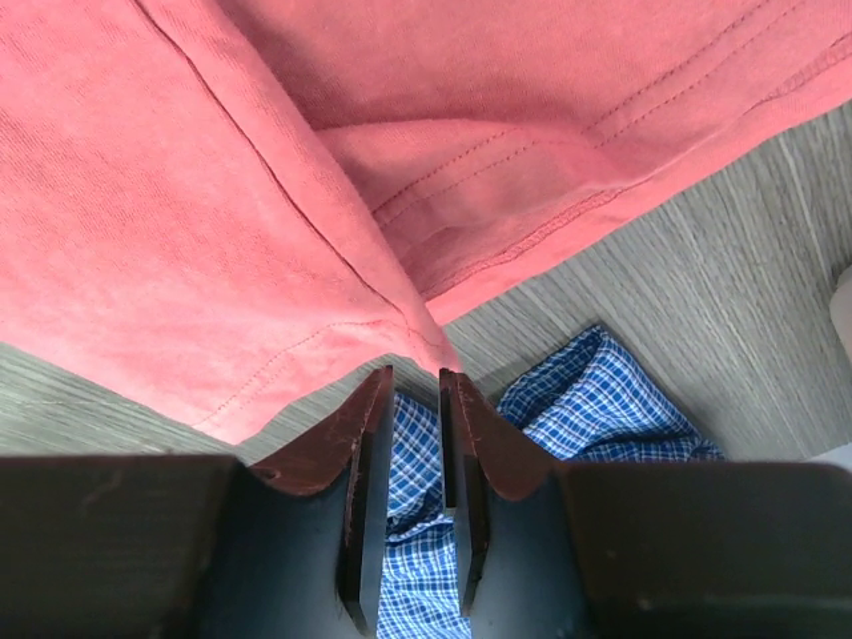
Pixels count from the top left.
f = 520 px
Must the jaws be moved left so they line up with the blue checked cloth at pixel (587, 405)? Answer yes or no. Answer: No
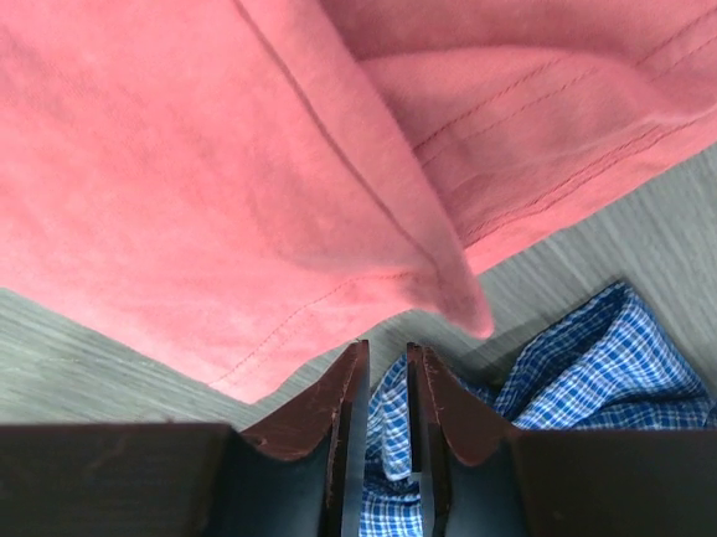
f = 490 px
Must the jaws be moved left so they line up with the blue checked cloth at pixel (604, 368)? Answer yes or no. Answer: No
